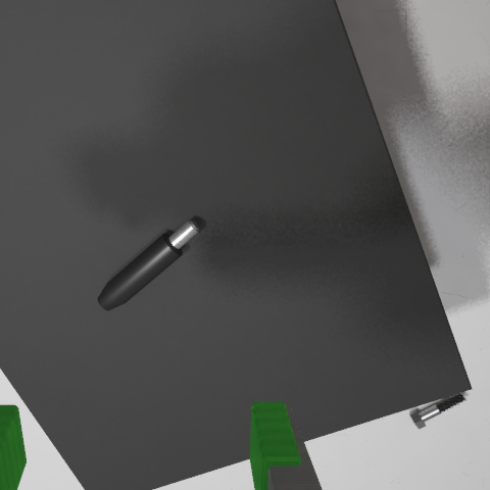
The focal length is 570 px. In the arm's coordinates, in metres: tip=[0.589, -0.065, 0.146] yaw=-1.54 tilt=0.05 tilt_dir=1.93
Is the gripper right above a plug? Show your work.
Plug: at (146, 266)
Where the gripper would land: (166, 254)
Error right in the picture ≈ -0.007 m
Error up in the picture ≈ -0.005 m
Picture right, in the arm's axes = (cos(yaw), sin(yaw)) = (cos(-1.54), sin(-1.54)) = (0.031, -1.000)
Picture up, in the arm's axes = (-sin(yaw), cos(yaw)) = (1.000, 0.031)
Move = error right × picture right + error up × picture up = -0.007 × (0.031, -1.000) + (-0.005) × (1.000, 0.031) = (-0.005, 0.007) m
Goal = tip + move = (0.589, -0.065) + (-0.005, 0.007) = (0.584, -0.058) m
Distance to move = √((-0.005)² + 0.007²) = 0.009 m
Lined up (within 0.02 m)? 0.009 < 0.02, so yes
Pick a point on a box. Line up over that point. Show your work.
Box: at (118, 161)
Where the gripper would land: (166, 254)
Error right in the picture ≈ -0.016 m
Error up in the picture ≈ 0.031 m
Picture right, in the arm's axes = (cos(yaw), sin(yaw)) = (cos(-1.54), sin(-1.54)) = (0.031, -1.000)
Picture up, in the arm's axes = (-sin(yaw), cos(yaw)) = (1.000, 0.031)
Move = error right × picture right + error up × picture up = -0.016 × (0.031, -1.000) + 0.031 × (1.000, 0.031) = (0.031, 0.017) m
Goal = tip + move = (0.589, -0.065) + (0.031, 0.017) = (0.620, -0.048) m
Distance to move = √(0.031² + 0.017²) = 0.035 m
Lined up before the move (within 0.02 m)? 0.035 ≥ 0.02, so no
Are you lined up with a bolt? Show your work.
Bolt: at (435, 410)
Where the gripper would land: (166, 254)
Error right in the picture ≈ 0.148 m
Error up in the picture ≈ -0.145 m
Picture right, in the arm's axes = (cos(yaw), sin(yaw)) = (cos(-1.54), sin(-1.54)) = (0.031, -1.000)
Picture up, in the arm's axes = (-sin(yaw), cos(yaw)) = (1.000, 0.031)
Move = error right × picture right + error up × picture up = 0.148 × (0.031, -1.000) + (-0.145) × (1.000, 0.031) = (-0.140, -0.152) m
Goal = tip + move = (0.589, -0.065) + (-0.140, -0.152) = (0.449, -0.217) m
Distance to move = √((-0.140)² + (-0.152)²) = 0.207 m
Lined up (within 0.02 m)? 0.207 ≥ 0.02, so no
